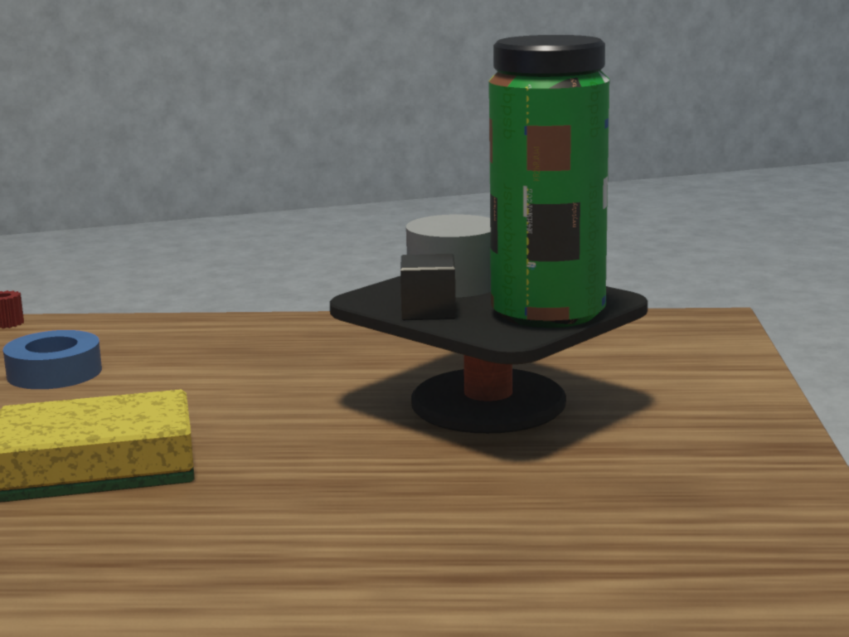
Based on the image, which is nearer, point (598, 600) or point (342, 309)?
point (598, 600)

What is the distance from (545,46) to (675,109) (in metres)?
3.819

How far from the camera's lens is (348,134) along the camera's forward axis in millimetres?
4094

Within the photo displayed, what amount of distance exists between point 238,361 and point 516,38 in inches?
11.42

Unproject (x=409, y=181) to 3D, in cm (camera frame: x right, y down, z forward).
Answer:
(-4.7, -42.2, 419.0)

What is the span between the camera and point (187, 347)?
896 millimetres

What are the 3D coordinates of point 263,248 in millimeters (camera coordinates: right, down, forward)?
(-435, -189, 3678)

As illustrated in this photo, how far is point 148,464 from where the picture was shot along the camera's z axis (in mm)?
684

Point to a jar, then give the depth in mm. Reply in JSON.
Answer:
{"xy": [549, 179], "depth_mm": 684}

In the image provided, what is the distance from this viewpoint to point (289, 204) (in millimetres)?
4104

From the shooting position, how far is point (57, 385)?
2.718ft

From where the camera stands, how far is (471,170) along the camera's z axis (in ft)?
13.902

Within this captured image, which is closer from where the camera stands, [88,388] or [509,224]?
[509,224]

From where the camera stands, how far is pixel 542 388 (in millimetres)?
786

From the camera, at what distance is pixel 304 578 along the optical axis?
59.3cm

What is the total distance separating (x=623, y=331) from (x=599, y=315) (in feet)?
0.592

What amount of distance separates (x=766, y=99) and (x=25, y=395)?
395.7 cm

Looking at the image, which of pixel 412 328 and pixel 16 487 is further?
pixel 412 328
